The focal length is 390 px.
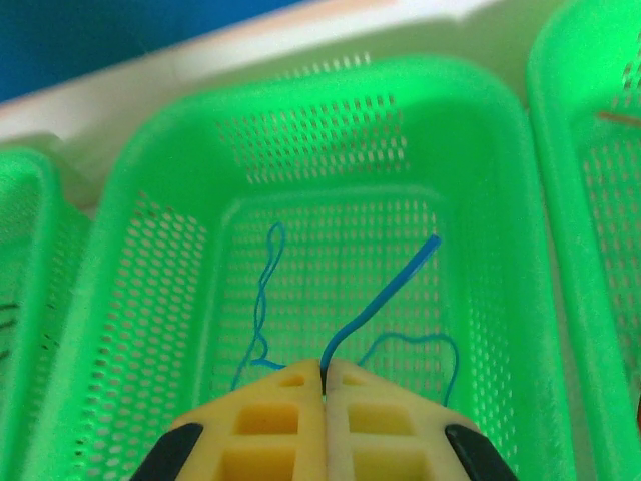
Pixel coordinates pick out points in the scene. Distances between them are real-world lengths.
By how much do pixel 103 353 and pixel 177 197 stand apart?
123 mm

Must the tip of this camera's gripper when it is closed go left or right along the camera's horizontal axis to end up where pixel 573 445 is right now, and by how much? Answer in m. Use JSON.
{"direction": "right", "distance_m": 0.097}

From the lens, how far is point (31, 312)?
10.06 inches

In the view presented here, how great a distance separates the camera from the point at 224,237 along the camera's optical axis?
0.337 m

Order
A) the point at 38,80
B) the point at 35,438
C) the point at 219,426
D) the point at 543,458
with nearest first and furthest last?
the point at 219,426 < the point at 543,458 < the point at 35,438 < the point at 38,80

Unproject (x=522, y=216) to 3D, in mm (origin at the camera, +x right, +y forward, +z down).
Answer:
(94, 181, -11)

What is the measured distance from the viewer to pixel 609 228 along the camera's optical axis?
25.0cm

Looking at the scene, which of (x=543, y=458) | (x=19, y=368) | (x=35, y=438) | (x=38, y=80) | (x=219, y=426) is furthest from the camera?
(x=38, y=80)

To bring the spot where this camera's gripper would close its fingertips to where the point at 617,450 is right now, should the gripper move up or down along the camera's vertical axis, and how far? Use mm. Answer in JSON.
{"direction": "down", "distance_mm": 42}

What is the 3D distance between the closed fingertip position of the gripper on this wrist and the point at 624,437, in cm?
12.6

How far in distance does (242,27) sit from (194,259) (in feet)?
0.567

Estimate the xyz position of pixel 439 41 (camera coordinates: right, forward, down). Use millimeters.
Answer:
(79, 255, -130)

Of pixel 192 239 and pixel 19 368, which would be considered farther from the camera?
pixel 192 239

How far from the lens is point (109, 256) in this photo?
257mm

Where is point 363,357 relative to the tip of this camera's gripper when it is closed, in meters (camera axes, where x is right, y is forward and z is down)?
(0.029, 0.175, 0.046)

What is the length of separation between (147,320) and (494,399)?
22.3 cm

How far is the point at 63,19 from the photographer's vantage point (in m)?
0.231

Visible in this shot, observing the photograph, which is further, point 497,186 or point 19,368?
point 19,368

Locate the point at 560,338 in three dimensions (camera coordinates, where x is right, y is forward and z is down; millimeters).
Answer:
(106, 171, 43)

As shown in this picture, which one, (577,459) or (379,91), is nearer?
(577,459)

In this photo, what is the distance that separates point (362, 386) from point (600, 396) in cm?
12.3

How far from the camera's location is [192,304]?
12.12 inches

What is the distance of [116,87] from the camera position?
0.282 metres

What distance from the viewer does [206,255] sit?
0.326m

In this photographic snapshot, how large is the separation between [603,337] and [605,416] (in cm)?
2.9

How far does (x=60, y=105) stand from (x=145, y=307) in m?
0.168

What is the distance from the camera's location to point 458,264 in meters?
0.263
